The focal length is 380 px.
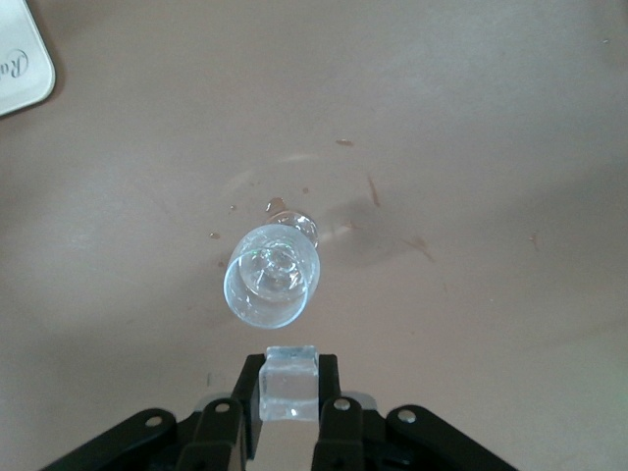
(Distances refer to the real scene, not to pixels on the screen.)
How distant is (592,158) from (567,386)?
298 millimetres

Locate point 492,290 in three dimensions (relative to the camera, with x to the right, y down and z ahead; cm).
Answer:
(22.3, 6.8, 47.9)

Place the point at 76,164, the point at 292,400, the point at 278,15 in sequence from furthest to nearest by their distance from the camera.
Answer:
the point at 76,164 → the point at 278,15 → the point at 292,400

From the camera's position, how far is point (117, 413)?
53.1 centimetres

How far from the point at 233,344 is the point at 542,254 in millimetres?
411

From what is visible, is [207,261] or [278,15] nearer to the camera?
[278,15]

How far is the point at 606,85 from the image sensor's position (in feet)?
1.403

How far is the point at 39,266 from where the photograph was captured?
49.0 centimetres

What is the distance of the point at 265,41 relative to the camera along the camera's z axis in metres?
0.430

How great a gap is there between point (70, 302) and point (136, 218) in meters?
0.153

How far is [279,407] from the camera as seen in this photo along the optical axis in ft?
0.472

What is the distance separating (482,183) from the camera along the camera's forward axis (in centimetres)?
45.3

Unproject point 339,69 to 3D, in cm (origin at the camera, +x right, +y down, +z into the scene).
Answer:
(2.6, -19.2, 43.4)

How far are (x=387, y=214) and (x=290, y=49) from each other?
0.727ft

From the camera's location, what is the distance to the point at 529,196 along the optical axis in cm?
45.4

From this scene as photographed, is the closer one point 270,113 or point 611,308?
point 270,113

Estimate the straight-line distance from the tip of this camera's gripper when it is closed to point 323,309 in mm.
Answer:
330

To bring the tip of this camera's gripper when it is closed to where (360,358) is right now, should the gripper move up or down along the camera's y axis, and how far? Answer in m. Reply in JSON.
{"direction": "down", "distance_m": 0.102}

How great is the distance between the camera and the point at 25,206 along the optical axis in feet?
1.557

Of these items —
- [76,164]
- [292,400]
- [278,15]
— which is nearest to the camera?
[292,400]

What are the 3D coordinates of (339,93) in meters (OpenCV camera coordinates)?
(0.026, -0.166, 0.439)

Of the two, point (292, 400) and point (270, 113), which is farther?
point (270, 113)

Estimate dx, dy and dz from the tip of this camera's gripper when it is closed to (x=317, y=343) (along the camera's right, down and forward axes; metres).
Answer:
(0.012, 0.081, 0.337)

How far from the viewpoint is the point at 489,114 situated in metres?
0.438

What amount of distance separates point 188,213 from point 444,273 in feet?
1.073

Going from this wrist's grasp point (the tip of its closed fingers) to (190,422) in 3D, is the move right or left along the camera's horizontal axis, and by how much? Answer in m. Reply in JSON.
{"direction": "left", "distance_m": 0.028}

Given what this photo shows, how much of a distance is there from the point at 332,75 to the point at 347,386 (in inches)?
15.62
